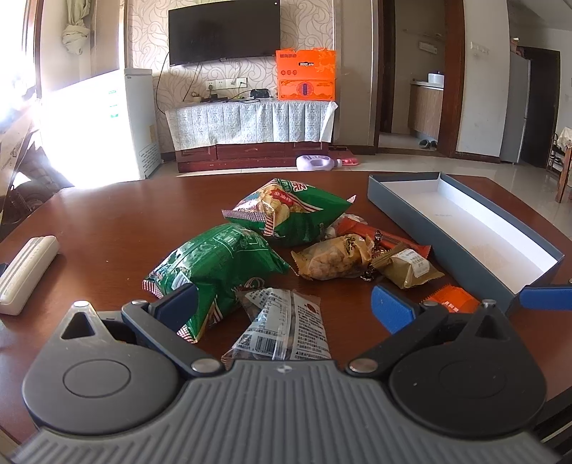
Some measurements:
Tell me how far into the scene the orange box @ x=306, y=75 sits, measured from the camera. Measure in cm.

Roughly 168 cm.

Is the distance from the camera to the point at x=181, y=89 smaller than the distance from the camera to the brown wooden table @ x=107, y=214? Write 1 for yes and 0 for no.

0

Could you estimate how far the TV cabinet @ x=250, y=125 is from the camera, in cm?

Roughly 185 cm.

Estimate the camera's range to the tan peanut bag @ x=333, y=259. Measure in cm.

Roughly 27 cm.

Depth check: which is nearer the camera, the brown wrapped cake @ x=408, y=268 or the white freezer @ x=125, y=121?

The brown wrapped cake.

